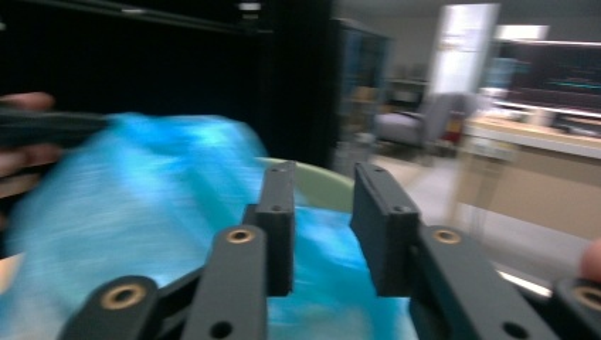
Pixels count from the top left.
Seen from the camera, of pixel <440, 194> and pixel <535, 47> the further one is pixel <440, 194>.
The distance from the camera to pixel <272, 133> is 1.61 m.
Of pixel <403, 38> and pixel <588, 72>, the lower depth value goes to pixel <588, 72>.
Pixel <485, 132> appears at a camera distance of 1.41 m.
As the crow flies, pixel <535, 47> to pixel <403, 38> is 5.43 m.
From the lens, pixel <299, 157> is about 1.58 m away.
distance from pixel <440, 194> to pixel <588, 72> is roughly 1.24 m
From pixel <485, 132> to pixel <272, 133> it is 1.02 m.
